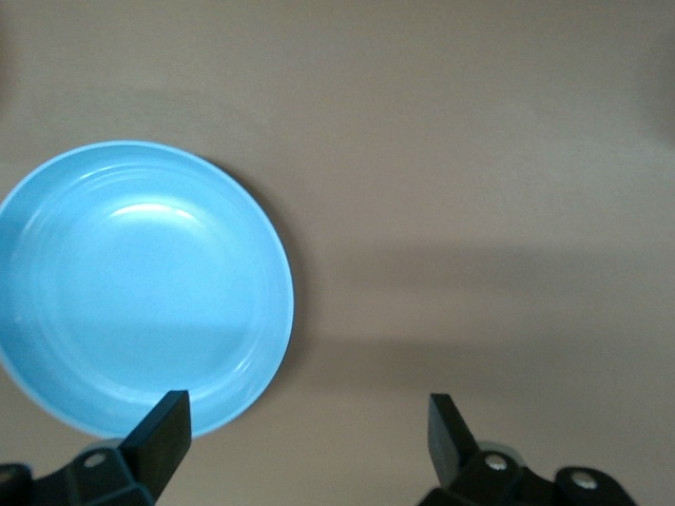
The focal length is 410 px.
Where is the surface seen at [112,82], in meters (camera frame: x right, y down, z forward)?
(-0.146, -0.110, 0.259)

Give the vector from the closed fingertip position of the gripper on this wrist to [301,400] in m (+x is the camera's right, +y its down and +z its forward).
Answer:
(-0.017, 0.045, 0.128)

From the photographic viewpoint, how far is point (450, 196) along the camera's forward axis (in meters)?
0.271

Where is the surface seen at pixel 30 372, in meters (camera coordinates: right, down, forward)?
(-0.209, 0.080, 0.272)

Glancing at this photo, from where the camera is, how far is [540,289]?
0.281 meters

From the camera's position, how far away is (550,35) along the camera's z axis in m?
0.257

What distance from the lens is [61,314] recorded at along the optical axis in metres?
0.277

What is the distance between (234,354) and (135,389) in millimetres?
76

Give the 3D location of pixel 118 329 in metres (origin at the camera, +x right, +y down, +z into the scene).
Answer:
(-0.153, 0.052, 0.280)

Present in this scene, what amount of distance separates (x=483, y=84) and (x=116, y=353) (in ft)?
1.005

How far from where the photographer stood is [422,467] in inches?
11.82

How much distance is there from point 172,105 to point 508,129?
8.61 inches

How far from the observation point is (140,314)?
27.9 cm

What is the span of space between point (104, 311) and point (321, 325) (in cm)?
14.9

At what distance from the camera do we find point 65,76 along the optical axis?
25.8 cm

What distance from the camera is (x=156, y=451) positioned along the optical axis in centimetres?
12.2

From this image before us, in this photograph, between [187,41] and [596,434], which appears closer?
[187,41]

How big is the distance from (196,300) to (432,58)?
222mm

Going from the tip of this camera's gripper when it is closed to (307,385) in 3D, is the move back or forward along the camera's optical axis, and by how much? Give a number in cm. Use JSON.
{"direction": "forward", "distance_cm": 12.7}

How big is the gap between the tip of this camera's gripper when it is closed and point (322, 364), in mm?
126

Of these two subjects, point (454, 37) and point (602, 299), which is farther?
point (602, 299)

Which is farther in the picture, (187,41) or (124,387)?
(124,387)

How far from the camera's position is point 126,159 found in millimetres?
255

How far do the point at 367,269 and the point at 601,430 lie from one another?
0.695 feet

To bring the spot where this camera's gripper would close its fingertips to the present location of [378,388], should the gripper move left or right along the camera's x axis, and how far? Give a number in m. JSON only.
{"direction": "right", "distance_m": 0.038}
